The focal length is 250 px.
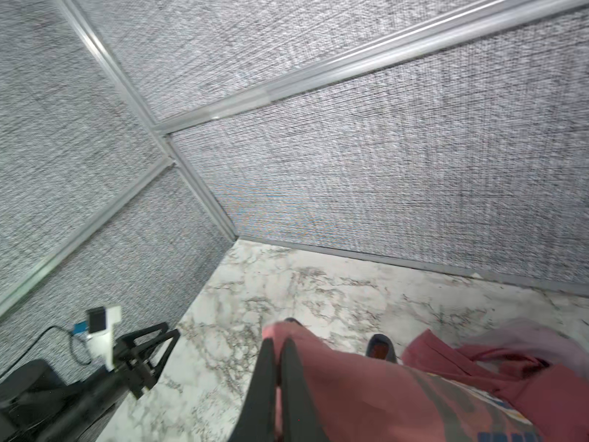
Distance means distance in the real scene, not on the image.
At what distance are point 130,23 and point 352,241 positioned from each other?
2.497ft

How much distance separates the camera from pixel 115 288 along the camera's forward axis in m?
0.718

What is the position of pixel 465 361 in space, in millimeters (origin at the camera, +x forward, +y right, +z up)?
(407, 266, -205)

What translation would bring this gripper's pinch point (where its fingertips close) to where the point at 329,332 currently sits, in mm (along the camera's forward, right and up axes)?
(500, 87, -198)

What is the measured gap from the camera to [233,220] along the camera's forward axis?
3.257 feet

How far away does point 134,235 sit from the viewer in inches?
29.61

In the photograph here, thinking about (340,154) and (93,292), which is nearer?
(340,154)

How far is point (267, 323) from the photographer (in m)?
0.679

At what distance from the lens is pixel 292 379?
0.073 meters

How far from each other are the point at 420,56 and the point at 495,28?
0.276 ft

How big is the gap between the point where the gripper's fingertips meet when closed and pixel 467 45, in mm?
429

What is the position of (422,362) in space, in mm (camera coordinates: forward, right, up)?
(432, 213, -221)

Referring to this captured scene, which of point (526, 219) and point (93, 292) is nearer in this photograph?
point (526, 219)

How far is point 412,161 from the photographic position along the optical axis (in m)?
0.486

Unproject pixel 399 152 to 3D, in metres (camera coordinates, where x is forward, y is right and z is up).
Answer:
(0.485, 0.202, 0.125)

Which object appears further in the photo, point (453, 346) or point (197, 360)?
point (197, 360)

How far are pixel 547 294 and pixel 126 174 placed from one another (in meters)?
1.035

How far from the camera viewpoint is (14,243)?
54.1 cm

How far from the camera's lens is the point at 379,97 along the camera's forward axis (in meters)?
0.428

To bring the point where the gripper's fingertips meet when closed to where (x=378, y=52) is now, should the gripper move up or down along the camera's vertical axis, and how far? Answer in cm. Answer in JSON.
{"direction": "up", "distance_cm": 28.7}

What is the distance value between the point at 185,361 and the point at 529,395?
2.386ft

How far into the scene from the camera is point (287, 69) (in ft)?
1.500

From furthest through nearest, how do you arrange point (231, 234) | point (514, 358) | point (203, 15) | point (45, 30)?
1. point (231, 234)
2. point (45, 30)
3. point (203, 15)
4. point (514, 358)

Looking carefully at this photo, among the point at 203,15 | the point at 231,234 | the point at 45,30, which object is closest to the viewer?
the point at 203,15

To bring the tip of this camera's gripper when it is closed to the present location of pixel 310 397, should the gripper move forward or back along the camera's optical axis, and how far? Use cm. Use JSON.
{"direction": "back", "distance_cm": 2.8}

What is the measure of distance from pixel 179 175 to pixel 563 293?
3.322ft

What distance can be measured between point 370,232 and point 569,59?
441mm
